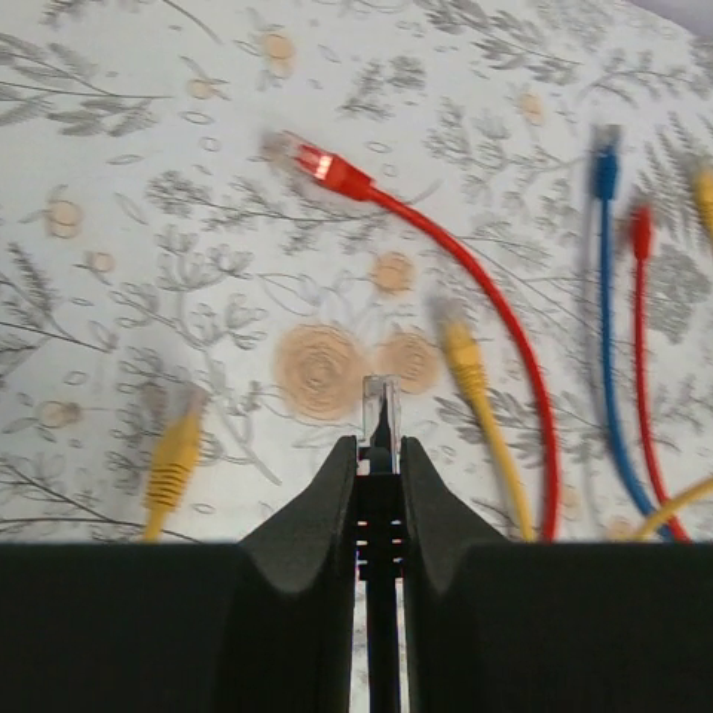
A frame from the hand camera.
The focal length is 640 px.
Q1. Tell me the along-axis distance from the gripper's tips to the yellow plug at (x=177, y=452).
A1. The forward offset of the yellow plug at (x=177, y=452) from the gripper's fingertips along the gripper's axis is 0.031 m.

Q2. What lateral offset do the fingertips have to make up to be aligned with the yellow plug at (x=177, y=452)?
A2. The left-right offset of the yellow plug at (x=177, y=452) with respect to the end effector is 0.069 m to the left.

